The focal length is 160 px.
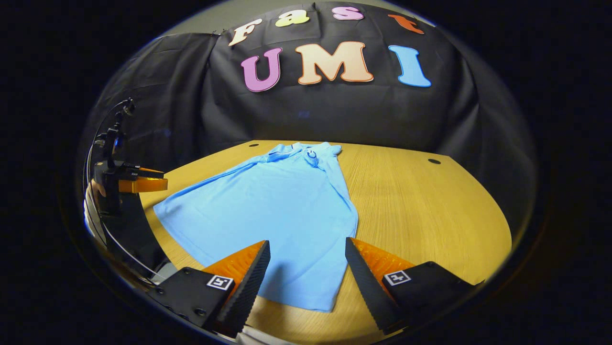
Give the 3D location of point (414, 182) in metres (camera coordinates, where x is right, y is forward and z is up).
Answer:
(0.263, 0.303, -0.016)

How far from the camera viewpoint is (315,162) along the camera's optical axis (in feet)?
1.36

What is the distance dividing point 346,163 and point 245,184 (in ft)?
0.95

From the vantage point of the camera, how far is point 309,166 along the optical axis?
43.0cm

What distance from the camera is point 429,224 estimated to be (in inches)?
6.73

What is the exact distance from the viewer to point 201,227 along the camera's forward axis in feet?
0.66

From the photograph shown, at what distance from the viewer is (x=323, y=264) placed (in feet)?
0.48

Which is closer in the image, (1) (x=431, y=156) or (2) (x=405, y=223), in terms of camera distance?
(2) (x=405, y=223)

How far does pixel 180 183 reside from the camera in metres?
0.36

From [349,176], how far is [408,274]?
31.2 centimetres

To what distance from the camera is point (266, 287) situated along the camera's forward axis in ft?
0.38

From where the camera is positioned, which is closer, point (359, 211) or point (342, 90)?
point (359, 211)

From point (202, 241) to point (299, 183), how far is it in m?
0.24

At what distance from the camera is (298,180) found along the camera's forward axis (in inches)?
14.01

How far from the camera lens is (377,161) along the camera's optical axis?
44.7 centimetres

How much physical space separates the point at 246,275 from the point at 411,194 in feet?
1.04

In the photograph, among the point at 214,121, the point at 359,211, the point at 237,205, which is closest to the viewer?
the point at 359,211

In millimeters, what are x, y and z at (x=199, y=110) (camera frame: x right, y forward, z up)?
(-777, 796, 541)

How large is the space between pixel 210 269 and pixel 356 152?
0.58 m

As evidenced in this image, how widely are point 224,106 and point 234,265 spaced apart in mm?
1072

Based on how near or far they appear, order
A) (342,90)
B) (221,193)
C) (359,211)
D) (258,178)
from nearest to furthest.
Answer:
(359,211) → (221,193) → (258,178) → (342,90)

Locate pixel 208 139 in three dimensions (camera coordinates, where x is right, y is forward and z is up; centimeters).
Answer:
(-73.6, 94.3, 31.8)

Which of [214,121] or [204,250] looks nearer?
[204,250]
